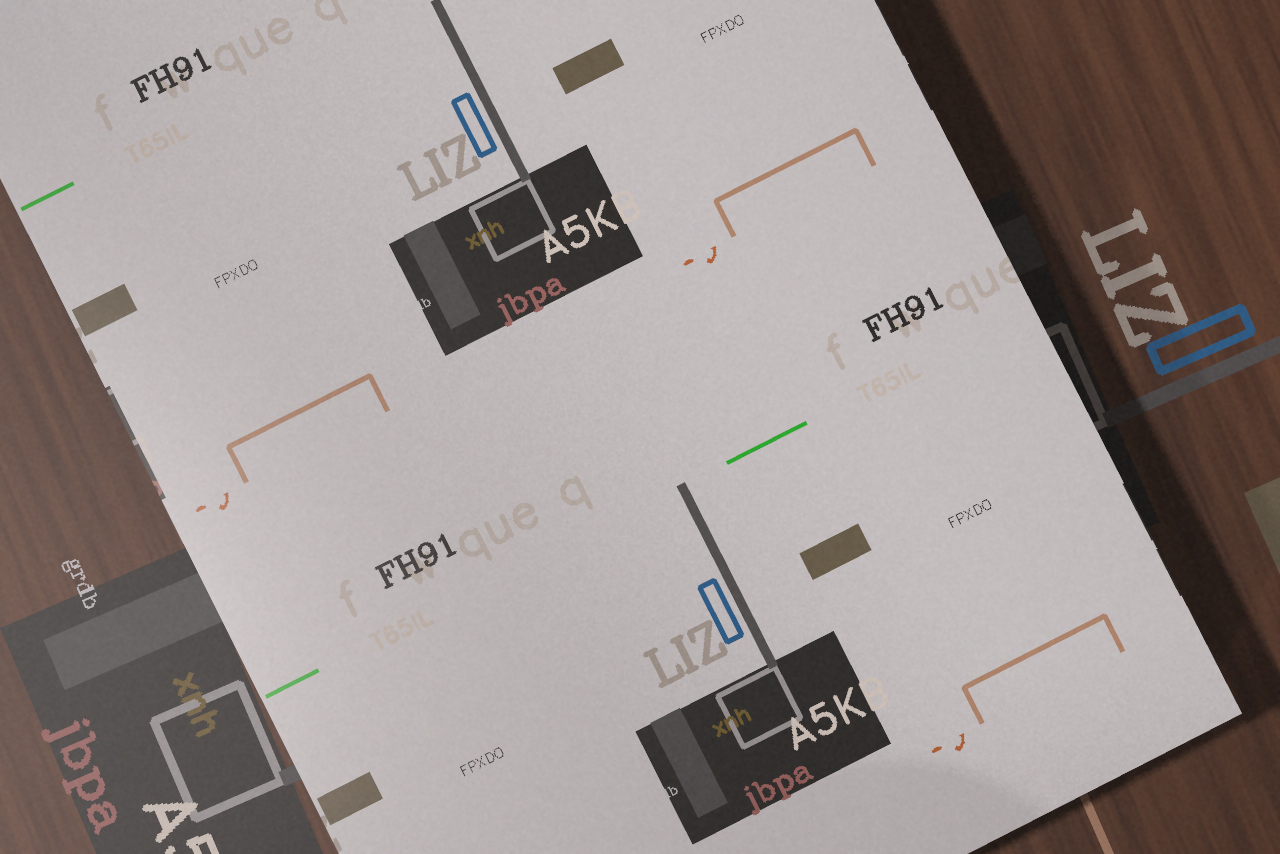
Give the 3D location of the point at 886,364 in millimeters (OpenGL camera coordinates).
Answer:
(46, 12, -657)

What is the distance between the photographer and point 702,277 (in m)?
0.658

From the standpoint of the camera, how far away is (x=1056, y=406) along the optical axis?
657 millimetres

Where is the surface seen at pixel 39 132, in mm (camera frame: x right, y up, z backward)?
(-112, 55, -658)

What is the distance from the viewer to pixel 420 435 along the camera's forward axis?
0.656 metres

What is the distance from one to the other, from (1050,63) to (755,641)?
5.18 inches

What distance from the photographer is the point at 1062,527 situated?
65.6cm

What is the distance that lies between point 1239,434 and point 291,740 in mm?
194

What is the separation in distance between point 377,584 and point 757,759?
78 millimetres

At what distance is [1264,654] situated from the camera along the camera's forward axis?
27.10 inches

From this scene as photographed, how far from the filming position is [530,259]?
2.158 ft

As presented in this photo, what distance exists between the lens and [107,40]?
659 millimetres

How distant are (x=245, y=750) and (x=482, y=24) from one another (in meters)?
0.148

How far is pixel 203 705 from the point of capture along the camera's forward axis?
0.687 meters

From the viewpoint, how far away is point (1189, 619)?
25.81 inches

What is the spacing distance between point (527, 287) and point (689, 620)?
0.226 feet

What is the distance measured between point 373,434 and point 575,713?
6.4 cm

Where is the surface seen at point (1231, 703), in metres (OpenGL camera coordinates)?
(0.110, -0.051, -0.655)
